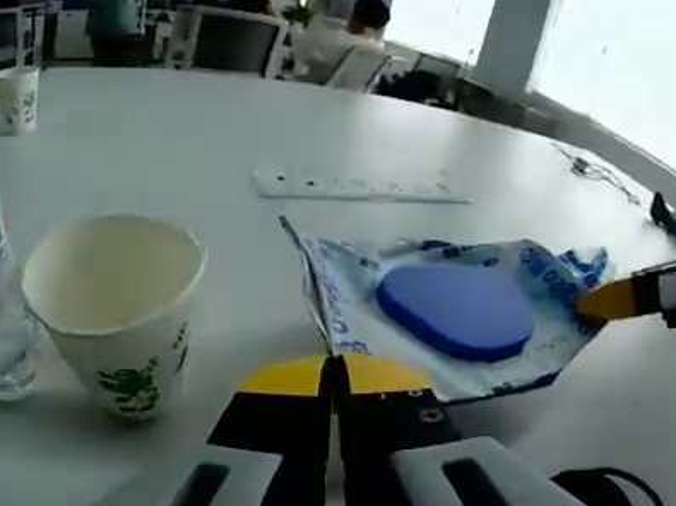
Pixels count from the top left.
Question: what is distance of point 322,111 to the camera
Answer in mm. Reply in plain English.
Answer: Maybe 664mm.

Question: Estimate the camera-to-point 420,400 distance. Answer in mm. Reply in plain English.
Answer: 86mm.

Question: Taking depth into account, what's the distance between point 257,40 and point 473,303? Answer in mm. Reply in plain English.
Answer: About 1592mm, straight-line.

